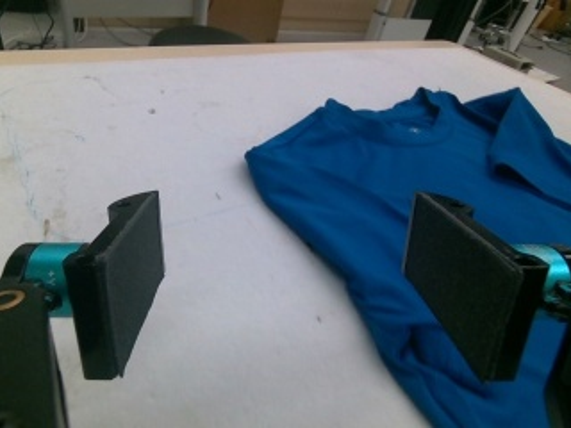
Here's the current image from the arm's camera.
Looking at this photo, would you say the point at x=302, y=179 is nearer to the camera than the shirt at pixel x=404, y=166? yes
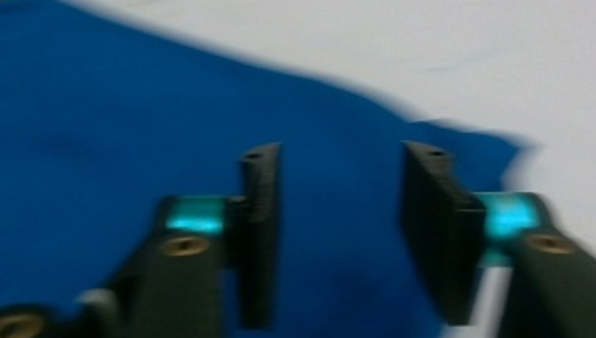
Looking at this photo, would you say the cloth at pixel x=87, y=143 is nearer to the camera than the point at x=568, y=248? no
